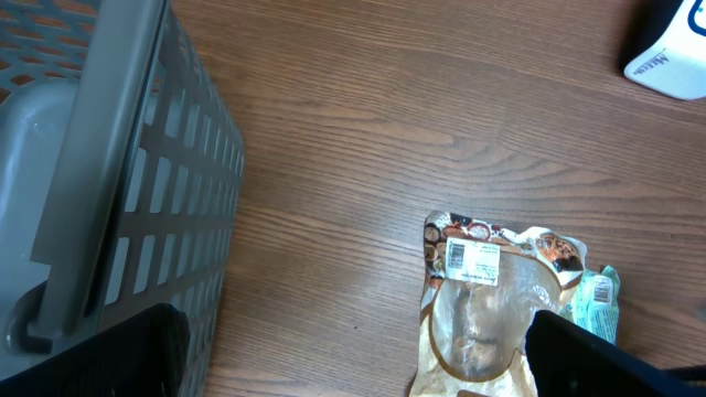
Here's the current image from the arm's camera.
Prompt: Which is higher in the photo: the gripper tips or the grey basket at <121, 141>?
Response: The grey basket at <121, 141>.

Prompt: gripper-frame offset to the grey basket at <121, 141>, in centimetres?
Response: Left: 6.9 centimetres, up: 4.1 centimetres, forward: 3.3 centimetres.

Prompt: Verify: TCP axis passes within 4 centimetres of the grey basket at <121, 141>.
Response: No.

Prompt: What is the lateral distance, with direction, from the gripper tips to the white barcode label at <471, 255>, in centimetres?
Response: Right: 11.1 centimetres.

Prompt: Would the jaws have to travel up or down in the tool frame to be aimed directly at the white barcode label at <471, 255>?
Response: Down.

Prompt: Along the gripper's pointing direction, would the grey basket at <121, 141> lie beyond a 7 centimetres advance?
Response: No.

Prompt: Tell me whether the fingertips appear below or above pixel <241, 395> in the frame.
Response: Above.

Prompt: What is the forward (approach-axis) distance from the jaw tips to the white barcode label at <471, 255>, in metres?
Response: Approx. 0.211 metres.

